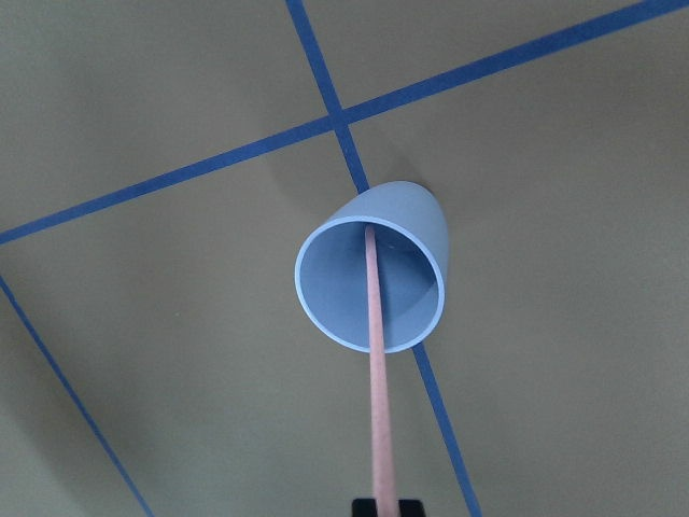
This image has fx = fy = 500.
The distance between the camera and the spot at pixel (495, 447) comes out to 40.3cm.
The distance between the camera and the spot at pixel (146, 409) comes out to 51.8cm.
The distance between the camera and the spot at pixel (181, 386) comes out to 48.6cm.
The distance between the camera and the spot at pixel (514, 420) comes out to 38.6cm.
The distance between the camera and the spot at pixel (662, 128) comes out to 27.4cm.
